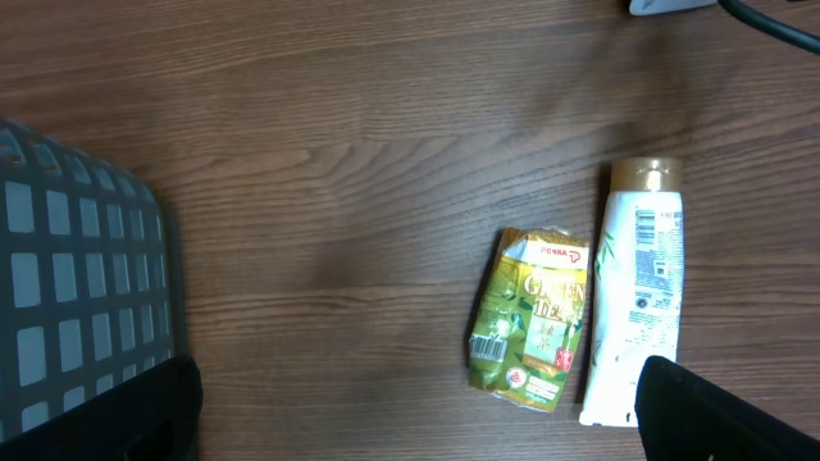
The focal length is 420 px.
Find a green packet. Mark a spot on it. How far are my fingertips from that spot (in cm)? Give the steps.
Where the fingertips would meet: pixel (408, 379), depth ≈ 9.5 cm
Green packet: pixel (525, 337), depth ≈ 31.0 cm
Forward = object depth - fingertip depth = 31.0 - 9.5 = 21.5 cm
Right of the fingertips ≈ 8.6 cm
Down from the fingertips ≈ 4.5 cm
Distance = √(forward² + right² + down²) = √(21.5² + 8.6² + 4.5²) = 23.6 cm
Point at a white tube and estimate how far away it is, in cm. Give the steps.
Location: (638, 260)
Edges: (624, 425), (649, 159)
Size in the image = √((649 - 624)² + (425 - 159)²) = 267 px
True size ≈ 20.4 cm
Distance = focal length · true size / size in the image = 420 · 20.4 / 267 = 32.1 cm
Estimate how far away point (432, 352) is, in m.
0.351
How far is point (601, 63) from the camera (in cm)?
35.6
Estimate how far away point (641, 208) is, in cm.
30.2
